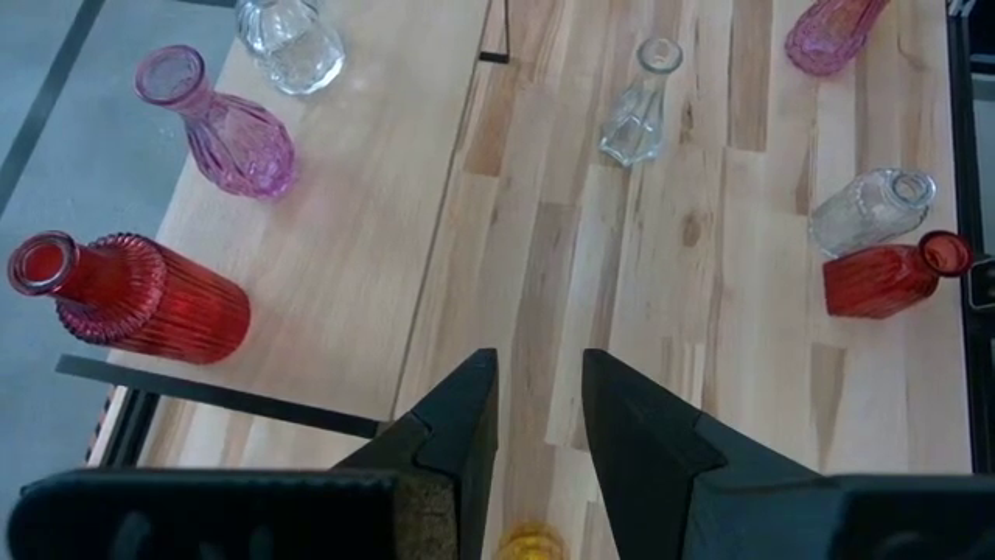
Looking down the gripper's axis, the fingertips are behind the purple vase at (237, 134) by 8.6 in.
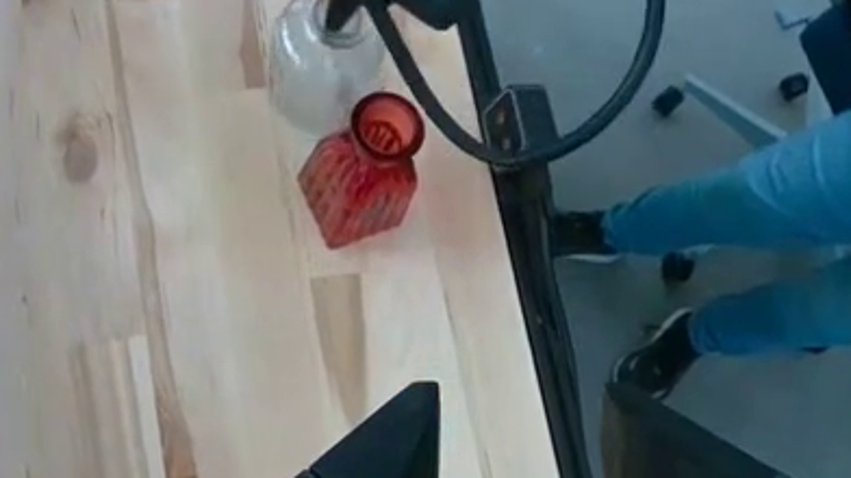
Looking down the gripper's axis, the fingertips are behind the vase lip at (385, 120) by 10.3 in.
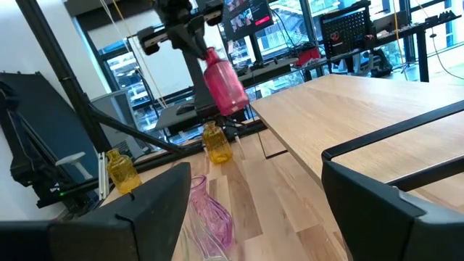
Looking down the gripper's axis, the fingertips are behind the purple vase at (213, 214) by 10.0 in.
